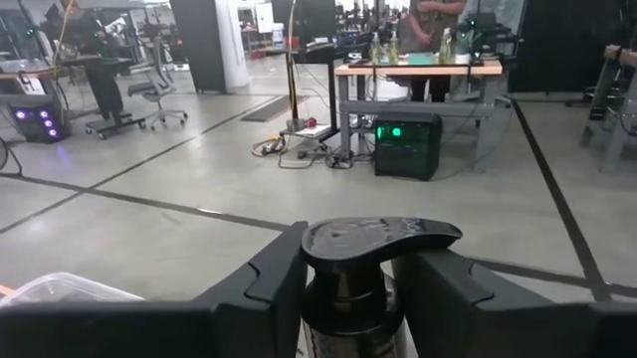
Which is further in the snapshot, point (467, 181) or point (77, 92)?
point (77, 92)

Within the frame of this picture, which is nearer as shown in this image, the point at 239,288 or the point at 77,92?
the point at 239,288

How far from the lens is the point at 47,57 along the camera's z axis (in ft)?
12.843

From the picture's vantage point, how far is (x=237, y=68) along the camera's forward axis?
5701 mm

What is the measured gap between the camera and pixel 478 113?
2.530 metres

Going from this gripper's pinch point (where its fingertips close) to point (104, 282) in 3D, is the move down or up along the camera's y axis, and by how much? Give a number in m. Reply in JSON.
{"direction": "down", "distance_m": 0.569}

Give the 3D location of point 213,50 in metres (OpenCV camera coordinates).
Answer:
(-1.759, -2.178, 5.359)

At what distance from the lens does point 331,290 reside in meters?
0.084

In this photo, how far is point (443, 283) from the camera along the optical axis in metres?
0.069

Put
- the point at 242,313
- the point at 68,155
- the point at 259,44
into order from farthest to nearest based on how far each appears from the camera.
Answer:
the point at 259,44
the point at 68,155
the point at 242,313

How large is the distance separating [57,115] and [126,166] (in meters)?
1.542

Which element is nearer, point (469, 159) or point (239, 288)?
point (239, 288)

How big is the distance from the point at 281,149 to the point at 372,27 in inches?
58.07

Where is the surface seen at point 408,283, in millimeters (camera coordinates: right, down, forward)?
(25, 28, 88)

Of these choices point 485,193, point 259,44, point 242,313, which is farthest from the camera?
point 259,44

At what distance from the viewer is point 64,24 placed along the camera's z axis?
3.837 meters

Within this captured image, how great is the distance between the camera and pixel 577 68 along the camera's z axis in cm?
399.1

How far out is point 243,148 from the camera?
3.518 m

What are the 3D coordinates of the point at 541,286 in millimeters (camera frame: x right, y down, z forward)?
(1131, 541, 1606)

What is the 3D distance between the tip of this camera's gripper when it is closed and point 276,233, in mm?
2070

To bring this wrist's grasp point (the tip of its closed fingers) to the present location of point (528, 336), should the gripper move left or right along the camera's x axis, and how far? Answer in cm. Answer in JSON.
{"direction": "right", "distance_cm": 1.9}

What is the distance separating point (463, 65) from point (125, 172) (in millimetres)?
3179

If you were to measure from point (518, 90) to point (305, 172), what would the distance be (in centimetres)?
350.8

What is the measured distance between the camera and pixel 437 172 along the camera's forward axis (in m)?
2.754

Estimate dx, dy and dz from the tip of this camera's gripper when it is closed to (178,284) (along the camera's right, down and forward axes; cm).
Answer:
(-78.3, 56.3, 165.7)

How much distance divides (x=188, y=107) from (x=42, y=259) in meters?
3.514

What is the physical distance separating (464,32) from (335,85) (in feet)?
3.866
